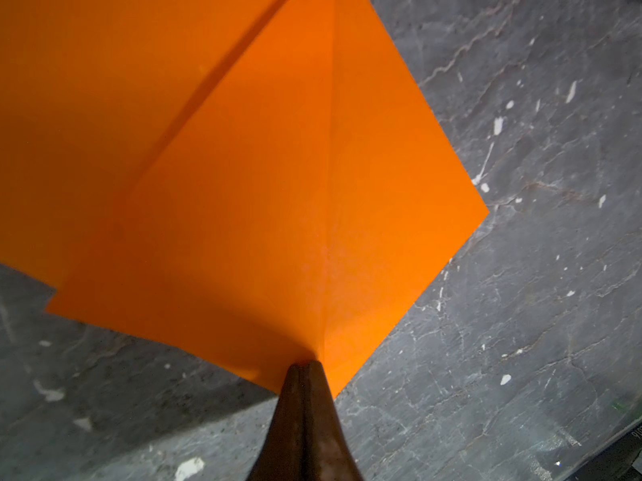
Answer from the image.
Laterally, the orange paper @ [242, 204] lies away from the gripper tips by 1.5 cm left.
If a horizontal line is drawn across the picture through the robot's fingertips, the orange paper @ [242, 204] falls above it.
